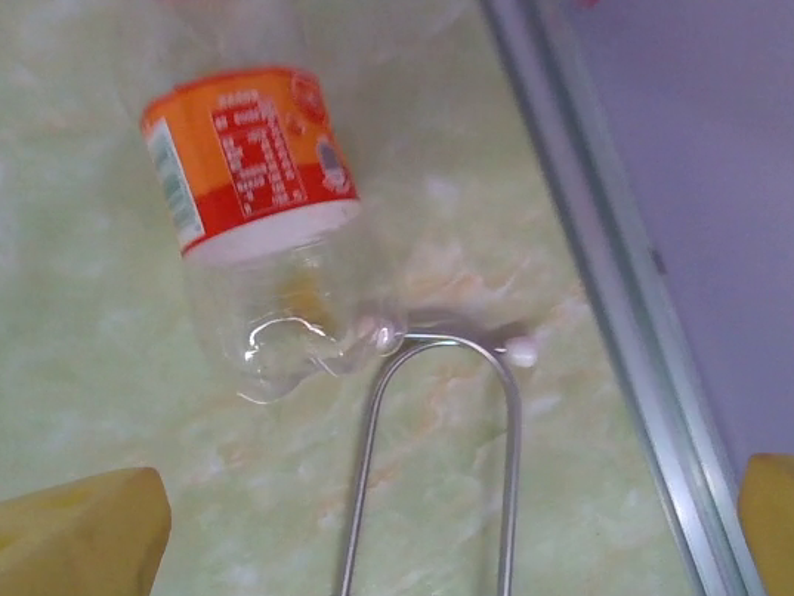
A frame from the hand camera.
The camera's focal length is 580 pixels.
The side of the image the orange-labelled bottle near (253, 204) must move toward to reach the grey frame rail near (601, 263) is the right.
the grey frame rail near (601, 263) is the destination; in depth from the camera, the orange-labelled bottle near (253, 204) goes farther
